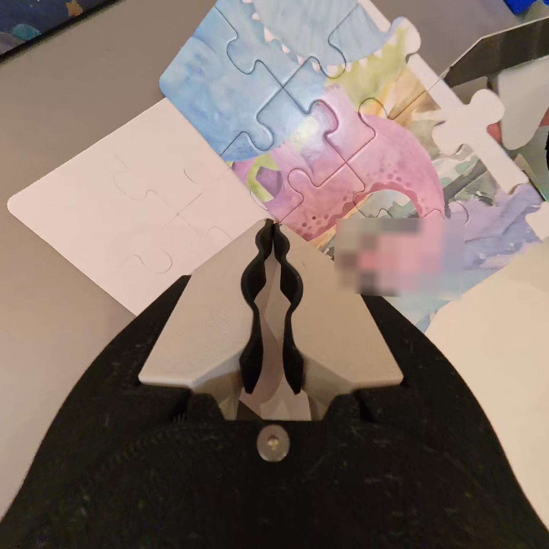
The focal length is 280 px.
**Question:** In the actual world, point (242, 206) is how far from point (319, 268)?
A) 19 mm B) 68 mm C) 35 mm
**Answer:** B)

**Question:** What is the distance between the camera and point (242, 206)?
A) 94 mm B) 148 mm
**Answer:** B)

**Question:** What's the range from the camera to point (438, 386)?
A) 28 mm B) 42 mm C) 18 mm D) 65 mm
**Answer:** D)

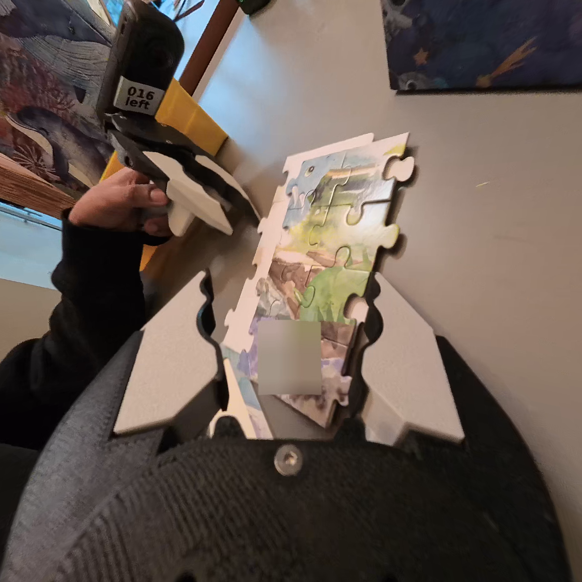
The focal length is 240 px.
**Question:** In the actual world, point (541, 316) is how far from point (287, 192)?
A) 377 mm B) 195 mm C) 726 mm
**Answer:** B)

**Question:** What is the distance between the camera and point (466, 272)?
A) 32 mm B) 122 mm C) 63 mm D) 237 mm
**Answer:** B)

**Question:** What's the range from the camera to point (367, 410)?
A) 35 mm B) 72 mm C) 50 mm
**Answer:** B)

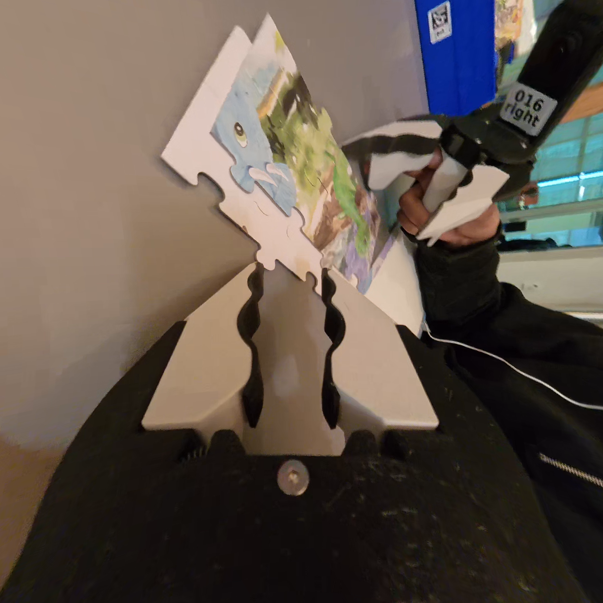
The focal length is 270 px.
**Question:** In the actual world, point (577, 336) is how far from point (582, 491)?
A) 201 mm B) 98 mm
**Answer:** A)

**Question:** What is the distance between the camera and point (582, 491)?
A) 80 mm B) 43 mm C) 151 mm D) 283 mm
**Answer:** D)

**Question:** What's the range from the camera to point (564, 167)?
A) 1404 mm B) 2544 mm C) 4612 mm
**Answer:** C)

